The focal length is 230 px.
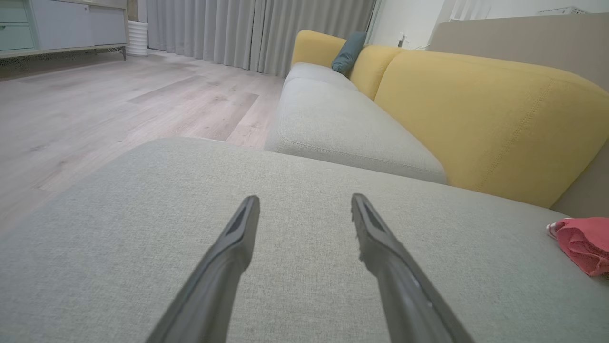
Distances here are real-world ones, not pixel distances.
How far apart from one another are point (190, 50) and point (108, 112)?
264.8cm

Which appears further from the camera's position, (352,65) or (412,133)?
(352,65)

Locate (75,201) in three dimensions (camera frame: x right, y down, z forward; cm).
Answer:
(-27.2, 2.3, 26.5)

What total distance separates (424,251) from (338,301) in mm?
142

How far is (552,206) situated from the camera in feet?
2.26

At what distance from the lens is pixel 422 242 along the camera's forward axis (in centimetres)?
30.4

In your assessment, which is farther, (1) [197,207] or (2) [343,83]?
(2) [343,83]

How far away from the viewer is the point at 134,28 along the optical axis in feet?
8.34

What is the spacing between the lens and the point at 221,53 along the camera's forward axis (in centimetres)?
340.2

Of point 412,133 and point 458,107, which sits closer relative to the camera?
point 458,107

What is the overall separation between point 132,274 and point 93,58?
10.326 feet

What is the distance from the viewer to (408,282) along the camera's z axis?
0.212ft

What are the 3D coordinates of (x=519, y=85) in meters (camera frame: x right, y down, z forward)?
(0.571, -0.258, 0.592)

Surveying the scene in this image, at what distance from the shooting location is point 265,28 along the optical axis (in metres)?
3.24

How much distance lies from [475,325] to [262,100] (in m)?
2.25

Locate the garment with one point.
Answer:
(583, 243)

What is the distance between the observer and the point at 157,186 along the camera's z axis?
302 mm

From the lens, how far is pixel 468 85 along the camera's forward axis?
0.76m
